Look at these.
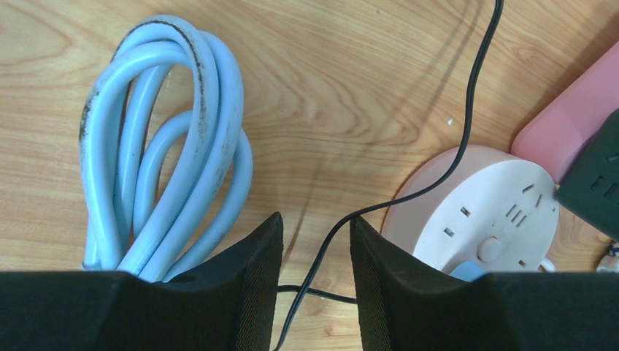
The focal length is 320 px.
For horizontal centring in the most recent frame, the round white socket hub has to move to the left.
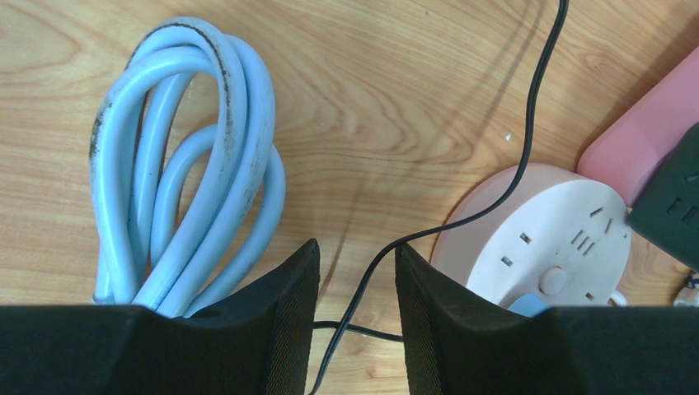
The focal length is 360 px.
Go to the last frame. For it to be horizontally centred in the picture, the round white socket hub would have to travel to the left.
